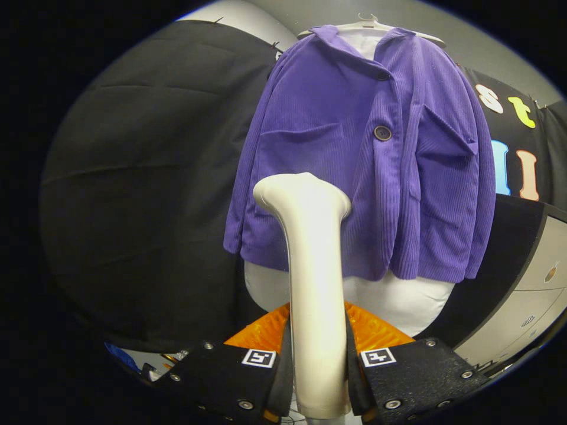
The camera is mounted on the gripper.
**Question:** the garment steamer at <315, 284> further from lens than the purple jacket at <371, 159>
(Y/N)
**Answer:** N.

